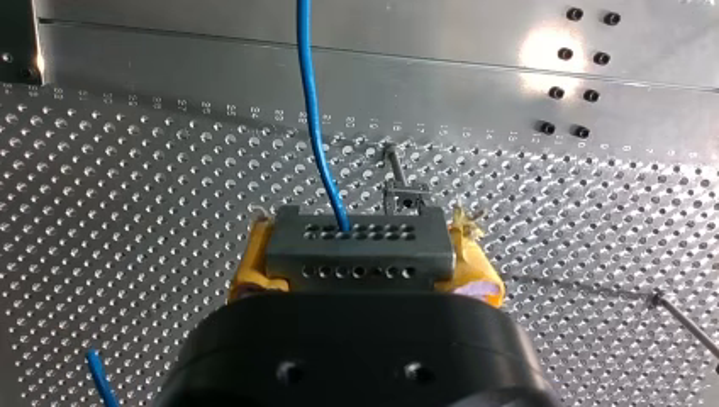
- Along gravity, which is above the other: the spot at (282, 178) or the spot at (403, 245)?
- The spot at (403, 245).
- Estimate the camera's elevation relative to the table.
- 42.6 centimetres.
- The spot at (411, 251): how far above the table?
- 32.4 centimetres.
